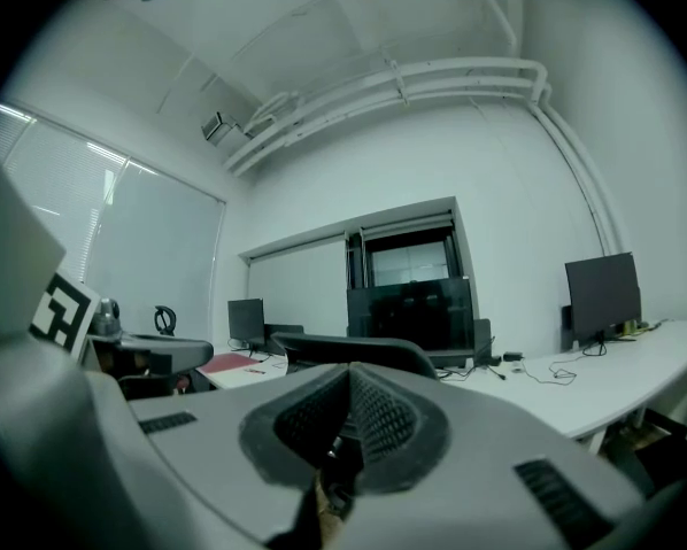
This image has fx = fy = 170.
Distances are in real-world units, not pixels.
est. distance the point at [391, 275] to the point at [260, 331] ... 45.1 in
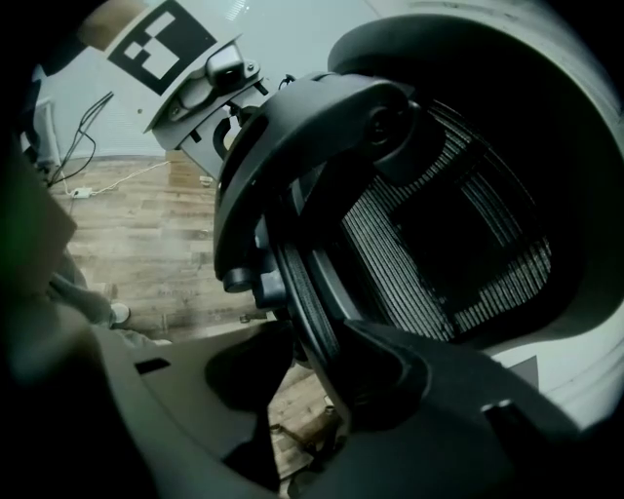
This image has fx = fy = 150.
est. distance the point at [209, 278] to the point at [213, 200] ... 27.6 in
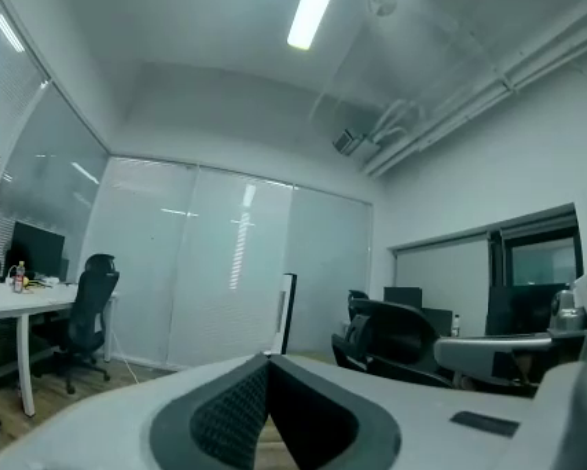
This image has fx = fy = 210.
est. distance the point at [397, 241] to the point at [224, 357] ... 100.8 in
